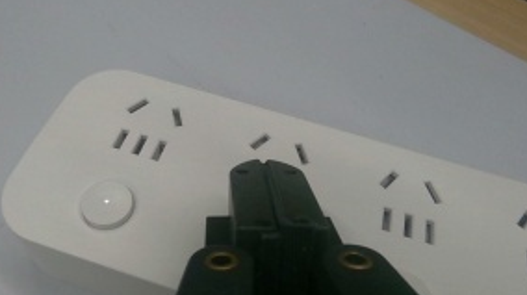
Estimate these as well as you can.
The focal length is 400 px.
Input: To back away from the plain round button at pixel (108, 197), should the gripper move toward the left or right side of the image?
Output: right
Input: If a finger tracing straight across the picture must touch the white power strip before the plain round button at pixel (108, 197), does it start from the right or left?
Output: right
Input: Which of the plain round button at pixel (108, 197) or the white power strip has the larger y coordinate if y increases upward in the image?
Output: the plain round button
